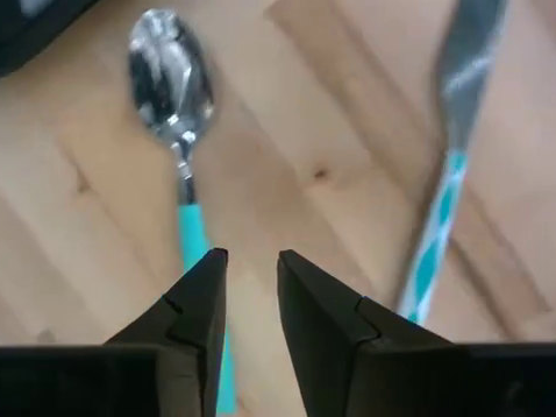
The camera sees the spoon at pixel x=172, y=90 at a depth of 17.2 centimeters.
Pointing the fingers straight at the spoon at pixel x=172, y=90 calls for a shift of 3.4 centimeters left and 4.5 centimeters up.
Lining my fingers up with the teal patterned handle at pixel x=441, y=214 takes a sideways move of 8.3 centimeters right.
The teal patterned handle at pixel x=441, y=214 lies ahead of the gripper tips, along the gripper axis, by 5.5 centimeters.
